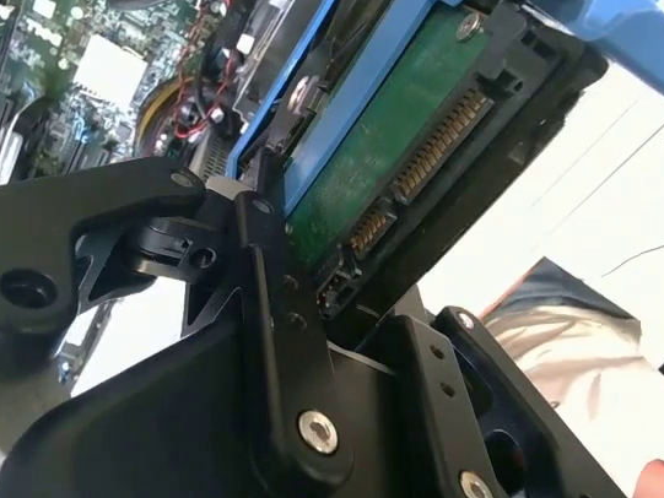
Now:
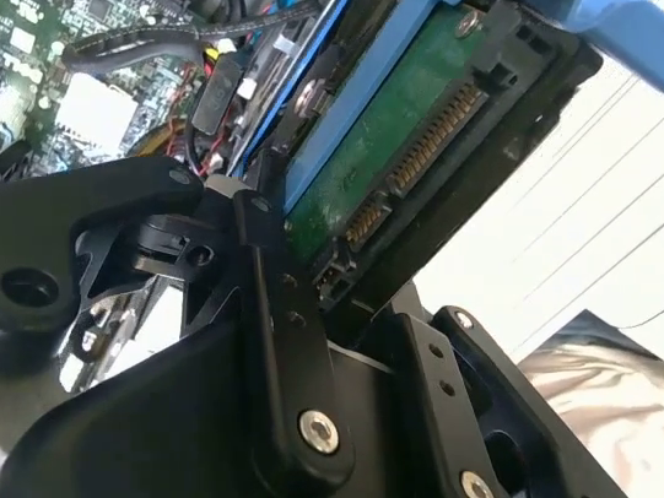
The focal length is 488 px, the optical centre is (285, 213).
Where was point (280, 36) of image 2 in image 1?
out of view
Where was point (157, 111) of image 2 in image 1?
[164, 70]
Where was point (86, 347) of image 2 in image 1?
hidden
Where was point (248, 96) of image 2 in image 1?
[247, 51]
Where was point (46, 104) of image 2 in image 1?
[64, 66]
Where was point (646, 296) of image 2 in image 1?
[610, 249]
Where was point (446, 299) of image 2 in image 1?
hidden
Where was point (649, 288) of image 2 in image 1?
[613, 242]
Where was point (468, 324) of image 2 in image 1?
on the gripper
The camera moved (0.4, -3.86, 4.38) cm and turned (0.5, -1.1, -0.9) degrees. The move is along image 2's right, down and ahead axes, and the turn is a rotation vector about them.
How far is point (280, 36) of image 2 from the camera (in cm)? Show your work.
In image 1: out of view, so can't triangulate
Depth by eye ≈ 23.3 cm
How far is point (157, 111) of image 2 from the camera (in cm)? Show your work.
In image 1: (164, 70)
Lens distortion: small
Without the rotation = (164, 70) rotated by (-0.5, 1.1, 0.9) degrees = (176, 73)
Shift in y = 73 − 111 = -38 px
Pixels from centre = 73 − 213 = -140 px
Depth = (focal length × move down − pixels from centre × move ahead) / shift = (488 × (-3.86) − (-140) × 4.38) / (-38) = (-1883.68 − (-613.2)) / (-38) = -1270.48 / (-38) = 33.4 cm
